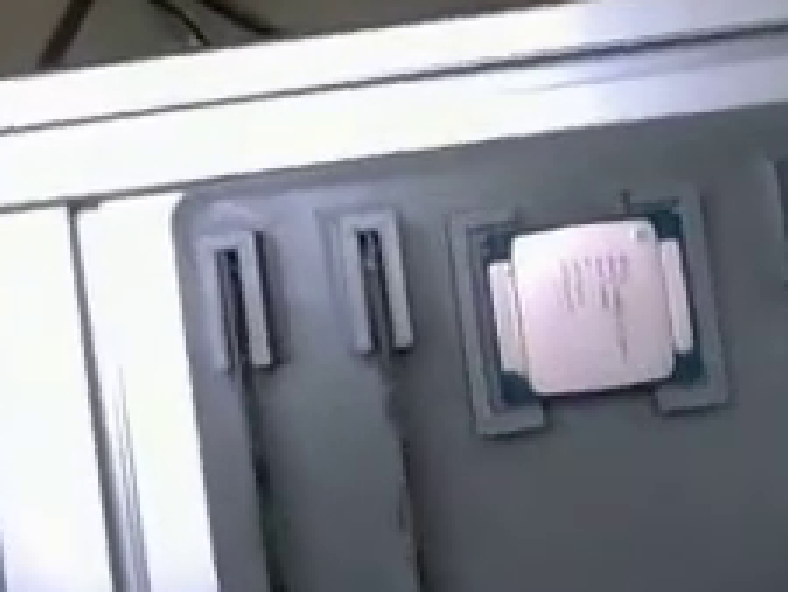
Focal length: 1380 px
Input: How wide does the hand have to open to take the square silver processor seen at (593, 296), in centimeters? Leave out the unit.
Output: 4.9
